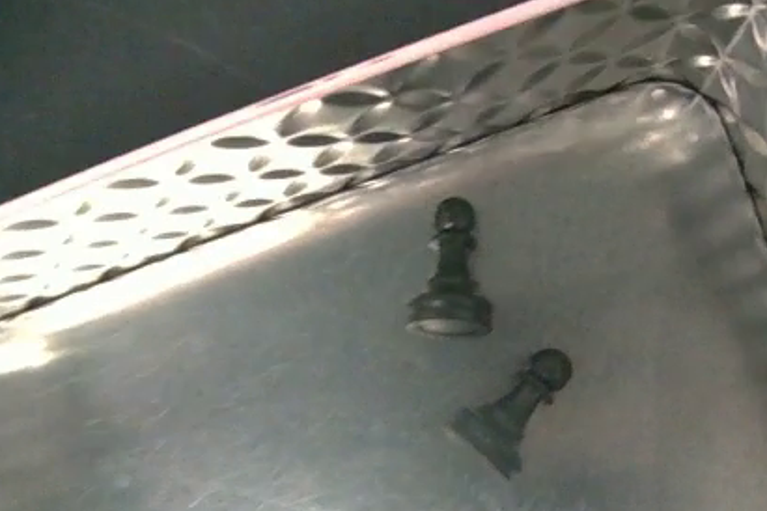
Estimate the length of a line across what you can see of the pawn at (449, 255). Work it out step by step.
Real span ≈ 2.4 cm
Edges: (449, 198), (449, 334)
Span in the image = 334 - 198 = 136 px
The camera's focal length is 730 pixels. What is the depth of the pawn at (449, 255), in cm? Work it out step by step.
Distance = focal length * real span / span in the image = 730 * 2.4 / 136 = 12.9 cm
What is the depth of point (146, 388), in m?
0.145
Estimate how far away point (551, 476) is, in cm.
13.4
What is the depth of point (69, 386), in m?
0.147
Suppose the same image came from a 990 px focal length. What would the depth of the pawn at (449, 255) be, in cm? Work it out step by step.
Distance = focal length * real span / span in the image = 990 * 2.4 / 136 = 17.5 cm
